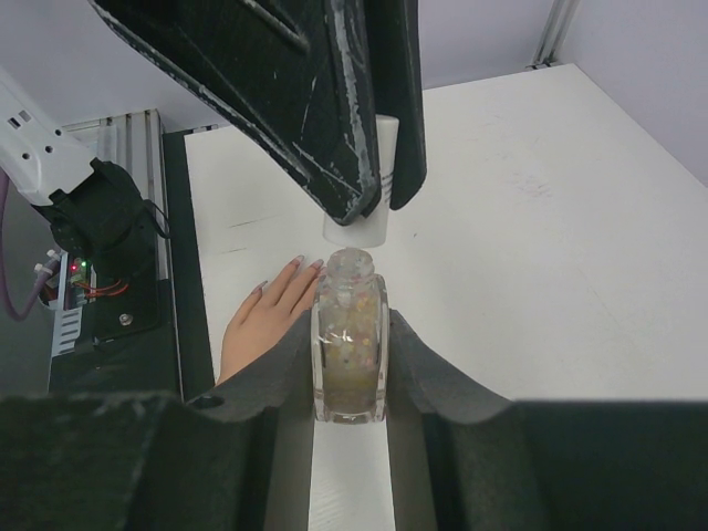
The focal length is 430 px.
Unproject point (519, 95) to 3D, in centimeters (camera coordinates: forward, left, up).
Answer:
(72.3, -27.7, 29.6)

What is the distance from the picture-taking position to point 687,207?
0.58 metres

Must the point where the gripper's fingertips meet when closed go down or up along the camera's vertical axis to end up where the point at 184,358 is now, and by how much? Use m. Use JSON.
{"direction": "down", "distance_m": 0.077}

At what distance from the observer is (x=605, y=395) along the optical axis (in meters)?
0.44

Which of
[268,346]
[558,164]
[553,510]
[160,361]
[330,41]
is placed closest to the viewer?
[553,510]

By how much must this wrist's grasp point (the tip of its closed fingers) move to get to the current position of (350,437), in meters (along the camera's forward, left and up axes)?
(0.265, 0.004, -0.143)

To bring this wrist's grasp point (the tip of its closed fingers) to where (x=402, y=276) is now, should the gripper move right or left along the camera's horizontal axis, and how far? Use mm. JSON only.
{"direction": "right", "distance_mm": 58}

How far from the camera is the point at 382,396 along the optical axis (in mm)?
117

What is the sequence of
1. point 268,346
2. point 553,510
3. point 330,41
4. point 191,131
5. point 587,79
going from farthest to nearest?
point 587,79, point 191,131, point 268,346, point 330,41, point 553,510

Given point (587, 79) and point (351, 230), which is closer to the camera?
point (351, 230)

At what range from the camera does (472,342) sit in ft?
1.55

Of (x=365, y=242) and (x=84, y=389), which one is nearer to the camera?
(x=365, y=242)

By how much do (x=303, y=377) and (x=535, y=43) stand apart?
0.92 metres

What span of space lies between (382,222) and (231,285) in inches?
17.19

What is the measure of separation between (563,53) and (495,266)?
1.730 ft

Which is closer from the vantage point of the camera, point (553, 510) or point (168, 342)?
point (553, 510)

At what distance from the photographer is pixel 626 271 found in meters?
0.52

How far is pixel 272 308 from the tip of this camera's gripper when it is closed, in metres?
0.32

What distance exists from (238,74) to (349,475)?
37.9 cm

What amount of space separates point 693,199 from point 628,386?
319mm

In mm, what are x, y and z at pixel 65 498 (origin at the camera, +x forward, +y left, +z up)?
(30, 20, -16)

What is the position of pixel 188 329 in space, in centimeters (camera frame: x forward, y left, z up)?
(48.0, 18.6, -6.5)

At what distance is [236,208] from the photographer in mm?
578

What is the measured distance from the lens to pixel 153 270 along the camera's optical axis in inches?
19.96

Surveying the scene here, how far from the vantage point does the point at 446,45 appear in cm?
76.5

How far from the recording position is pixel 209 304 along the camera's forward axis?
19.48 inches

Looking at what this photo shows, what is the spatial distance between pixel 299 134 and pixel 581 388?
45.2 cm
